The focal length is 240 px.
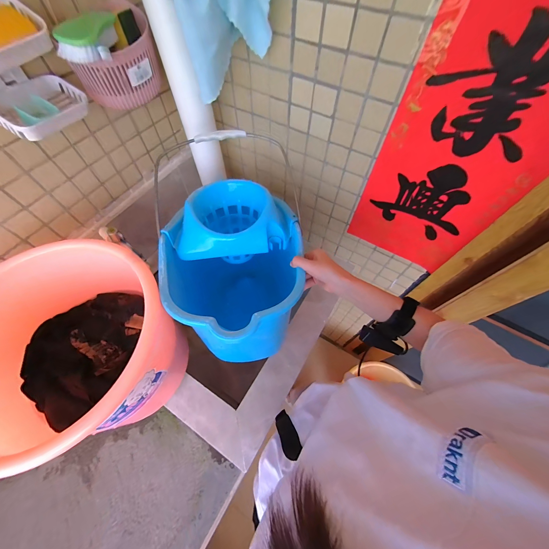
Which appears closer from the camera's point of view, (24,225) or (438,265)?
(24,225)

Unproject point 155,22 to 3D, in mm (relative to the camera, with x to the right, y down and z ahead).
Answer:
(-197, -416, 393)

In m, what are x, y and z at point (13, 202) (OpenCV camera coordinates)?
(-0.506, -0.139, 0.460)

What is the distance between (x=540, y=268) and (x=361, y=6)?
23.24 inches

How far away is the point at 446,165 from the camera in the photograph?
42.8 cm

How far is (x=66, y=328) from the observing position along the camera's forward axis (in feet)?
1.71

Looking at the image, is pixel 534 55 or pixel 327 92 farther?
pixel 327 92

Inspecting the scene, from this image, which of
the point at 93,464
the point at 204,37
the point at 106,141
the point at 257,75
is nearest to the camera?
the point at 204,37

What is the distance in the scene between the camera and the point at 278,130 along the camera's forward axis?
56.2cm

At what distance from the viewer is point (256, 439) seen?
0.56 m

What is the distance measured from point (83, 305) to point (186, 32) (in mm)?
571

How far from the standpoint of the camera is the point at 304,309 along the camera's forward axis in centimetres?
69.5

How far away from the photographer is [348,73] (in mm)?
406

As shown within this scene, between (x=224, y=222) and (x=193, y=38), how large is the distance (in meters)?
0.32

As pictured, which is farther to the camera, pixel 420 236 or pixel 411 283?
pixel 411 283

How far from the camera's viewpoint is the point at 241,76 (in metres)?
0.51

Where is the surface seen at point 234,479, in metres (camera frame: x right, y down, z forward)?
(-0.097, 0.492, 0.570)

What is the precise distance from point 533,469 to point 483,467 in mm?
28

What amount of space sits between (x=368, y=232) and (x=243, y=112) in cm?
43.8

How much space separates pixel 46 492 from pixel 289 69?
110.9 cm

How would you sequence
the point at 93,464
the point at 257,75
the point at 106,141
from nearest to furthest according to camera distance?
the point at 257,75, the point at 106,141, the point at 93,464

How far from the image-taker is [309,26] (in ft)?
1.27

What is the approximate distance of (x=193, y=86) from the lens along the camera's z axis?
460mm
